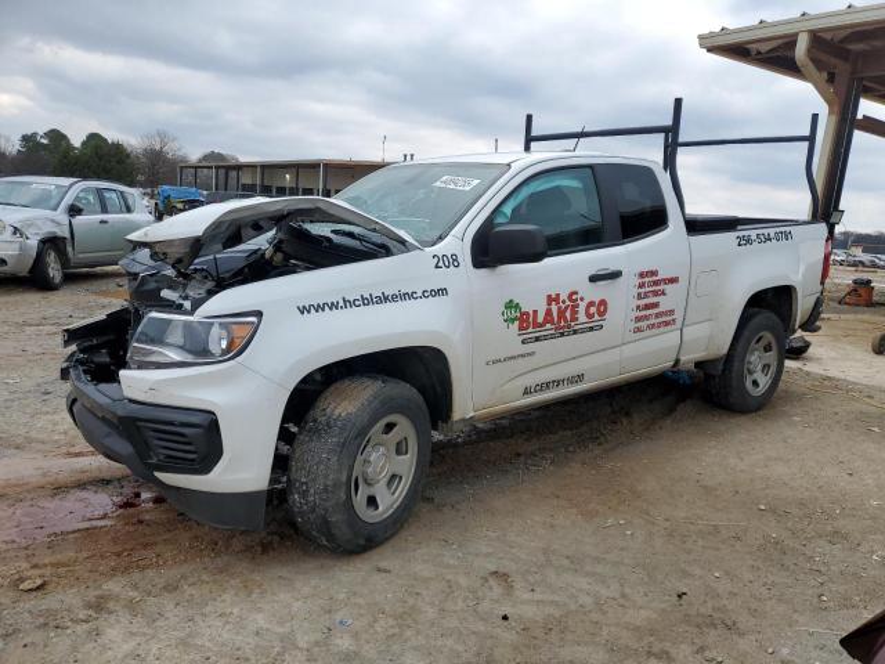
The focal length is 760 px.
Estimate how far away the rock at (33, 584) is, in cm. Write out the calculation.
Edge pixels: (17, 587), (46, 582)
True size ≈ 11.8 cm
Apparent size = √((46 - 17)² + (587 - 582)²) = 29 px
Depth = focal length × true size / apparent size = 760 × 11.8 / 29 = 309.2 cm
